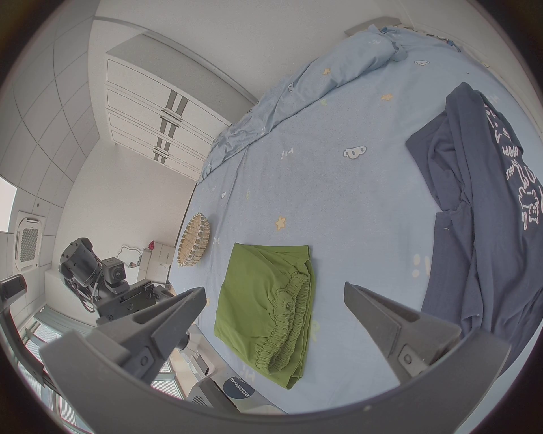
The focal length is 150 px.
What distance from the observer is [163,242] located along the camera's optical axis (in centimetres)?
269.2

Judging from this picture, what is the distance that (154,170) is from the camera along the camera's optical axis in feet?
7.276

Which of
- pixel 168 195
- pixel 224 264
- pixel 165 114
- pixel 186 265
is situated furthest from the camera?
pixel 168 195

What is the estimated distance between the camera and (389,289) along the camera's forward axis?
160 mm

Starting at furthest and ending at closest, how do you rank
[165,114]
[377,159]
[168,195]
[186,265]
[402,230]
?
[168,195] > [165,114] > [186,265] > [377,159] > [402,230]

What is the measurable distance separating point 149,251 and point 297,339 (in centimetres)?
348.3

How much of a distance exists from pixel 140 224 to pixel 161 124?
2.067 metres

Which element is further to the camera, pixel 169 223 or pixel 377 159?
pixel 169 223

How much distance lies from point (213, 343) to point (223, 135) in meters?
1.356

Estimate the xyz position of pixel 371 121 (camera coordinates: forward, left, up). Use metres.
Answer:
(0.262, -0.235, 0.225)

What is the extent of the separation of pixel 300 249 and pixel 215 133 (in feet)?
5.151

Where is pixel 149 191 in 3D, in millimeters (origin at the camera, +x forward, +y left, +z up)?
(2257, 2277, 492)

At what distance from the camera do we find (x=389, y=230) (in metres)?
0.188

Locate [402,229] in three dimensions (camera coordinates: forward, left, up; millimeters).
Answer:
(175, -198, -17)

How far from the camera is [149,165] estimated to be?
2.133 meters

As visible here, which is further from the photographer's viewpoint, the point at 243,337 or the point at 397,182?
the point at 243,337

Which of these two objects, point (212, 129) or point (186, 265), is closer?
point (186, 265)

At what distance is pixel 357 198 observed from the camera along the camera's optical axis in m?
0.244

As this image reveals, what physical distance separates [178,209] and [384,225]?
129.26 inches

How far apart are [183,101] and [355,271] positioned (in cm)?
165.3

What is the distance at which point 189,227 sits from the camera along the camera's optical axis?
75.7 centimetres

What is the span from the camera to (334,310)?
20.4 cm

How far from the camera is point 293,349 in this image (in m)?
0.203
